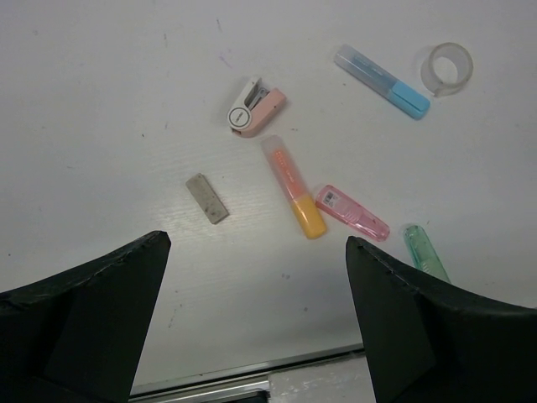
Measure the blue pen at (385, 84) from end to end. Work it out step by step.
True span ≈ 11.6 cm
Opposite edges: (338, 52), (425, 112)
Apparent span = √((425 - 338)² + (112 - 52)²) = 106 px
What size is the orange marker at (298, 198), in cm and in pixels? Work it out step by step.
True span ≈ 11.7 cm
Opposite edges: (268, 138), (318, 236)
Apparent span = √((318 - 268)² + (236 - 138)²) = 110 px
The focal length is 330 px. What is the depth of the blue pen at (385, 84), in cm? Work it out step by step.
Distance from the camera = focal length · true span / apparent span = 330 · 11.6 / 106 = 36.1 cm
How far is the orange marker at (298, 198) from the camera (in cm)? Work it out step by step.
Distance from the camera = focal length · true span / apparent span = 330 · 11.7 / 110 = 35.1 cm
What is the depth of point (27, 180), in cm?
36.4
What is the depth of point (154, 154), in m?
0.365
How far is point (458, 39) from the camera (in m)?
0.374
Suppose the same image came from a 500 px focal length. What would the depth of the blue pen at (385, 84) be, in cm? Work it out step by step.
Distance from the camera = focal length · true span / apparent span = 500 · 11.6 / 106 = 54.7 cm
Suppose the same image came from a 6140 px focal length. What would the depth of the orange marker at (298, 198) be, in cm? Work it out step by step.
Distance from the camera = focal length · true span / apparent span = 6140 · 11.7 / 110 = 653.1 cm
